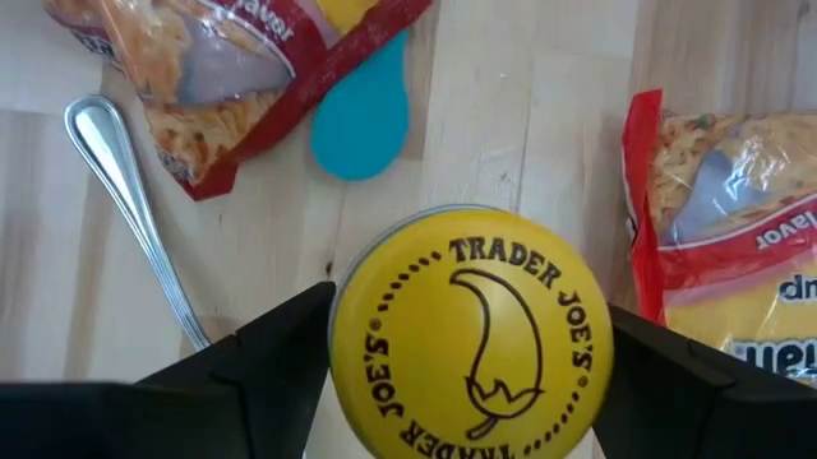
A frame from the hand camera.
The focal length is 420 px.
Q1. The blue spoon - right of the hand or not?
A1. no

Q2. What's the straight-line gap from fingertip to the yellow lid at 472,335 in centimeters?
A2. 4.1 cm

Q3. What move in the plane perpendicular to the gripper's axis makes the tool tip face the ramen packet at 231,63 head-on in centimeters?
A3. left: 6.6 cm, then up: 5.9 cm

Q4. What up/down adjustment of the end effector, in its own frame, centers it on the blue spoon in centimeters?
A4. up: 4.0 cm

